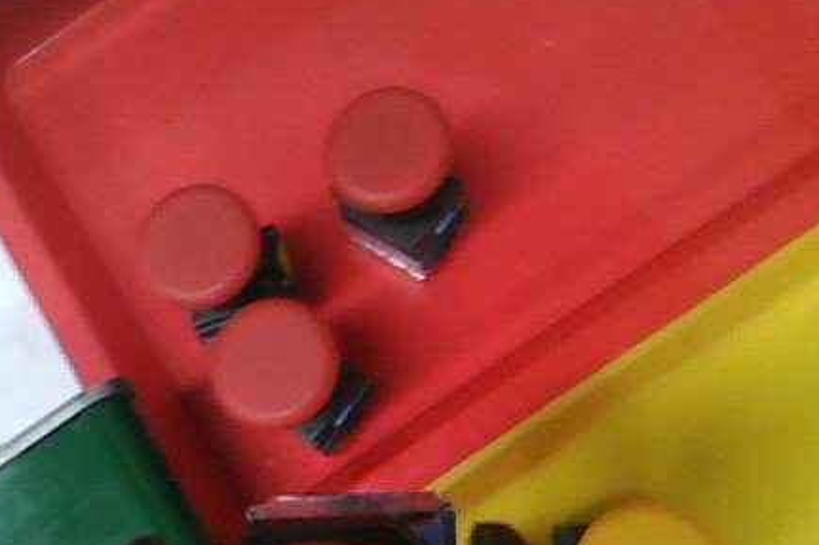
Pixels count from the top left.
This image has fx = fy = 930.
the red button at pixel (390, 139) width, estimated: 3.5 centimeters
farther item, the yellow tray at pixel (766, 414) vs the red button at pixel (390, 139): The yellow tray
